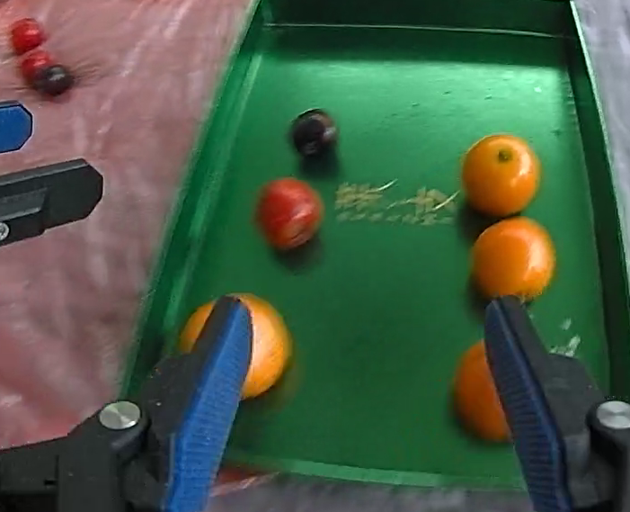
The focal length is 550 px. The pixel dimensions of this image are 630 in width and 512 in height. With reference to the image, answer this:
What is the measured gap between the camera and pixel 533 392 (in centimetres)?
8.8

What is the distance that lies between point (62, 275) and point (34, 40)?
270mm

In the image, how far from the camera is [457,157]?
29.9 cm

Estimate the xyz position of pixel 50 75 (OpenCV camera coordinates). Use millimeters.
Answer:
(-214, -134, 389)

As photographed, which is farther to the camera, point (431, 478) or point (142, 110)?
point (142, 110)

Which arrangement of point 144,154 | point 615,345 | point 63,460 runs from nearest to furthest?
point 63,460 → point 615,345 → point 144,154

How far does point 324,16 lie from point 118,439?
0.349 m

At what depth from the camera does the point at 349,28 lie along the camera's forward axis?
14.41 inches

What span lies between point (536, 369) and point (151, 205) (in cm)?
26.2

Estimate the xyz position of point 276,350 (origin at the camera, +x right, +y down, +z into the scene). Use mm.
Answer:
(-17, 40, 234)

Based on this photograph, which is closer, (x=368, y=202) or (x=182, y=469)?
(x=182, y=469)

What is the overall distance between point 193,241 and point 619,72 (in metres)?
0.288

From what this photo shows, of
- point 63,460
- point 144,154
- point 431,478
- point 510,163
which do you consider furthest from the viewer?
point 144,154

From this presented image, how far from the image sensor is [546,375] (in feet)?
0.296

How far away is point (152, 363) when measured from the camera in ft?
0.830

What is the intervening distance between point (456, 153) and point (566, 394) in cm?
23.4

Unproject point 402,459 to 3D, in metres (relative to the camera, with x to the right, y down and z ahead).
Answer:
(0.035, 0.088, 0.225)

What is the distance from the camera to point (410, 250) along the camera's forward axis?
275 mm

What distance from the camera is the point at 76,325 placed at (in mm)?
280

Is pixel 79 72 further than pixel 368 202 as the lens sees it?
Yes

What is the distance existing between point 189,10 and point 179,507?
16.63 inches

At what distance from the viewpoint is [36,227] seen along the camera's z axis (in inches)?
5.53

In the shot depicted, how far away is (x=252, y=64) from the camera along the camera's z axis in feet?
1.170
